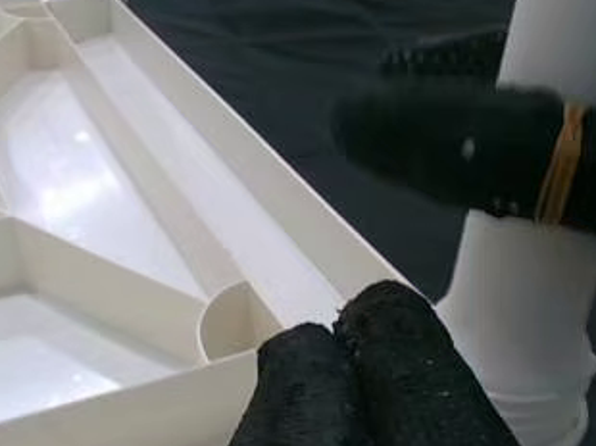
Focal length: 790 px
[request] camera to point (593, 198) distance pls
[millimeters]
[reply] About 150 millimeters.
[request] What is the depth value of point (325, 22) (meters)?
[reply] About 0.631 meters.
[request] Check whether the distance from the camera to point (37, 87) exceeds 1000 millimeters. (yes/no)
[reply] No.
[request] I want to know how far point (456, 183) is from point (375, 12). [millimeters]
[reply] About 544 millimeters.
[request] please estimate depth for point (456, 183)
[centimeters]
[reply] About 15.8 centimeters.
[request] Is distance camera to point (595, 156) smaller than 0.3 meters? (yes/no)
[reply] Yes.
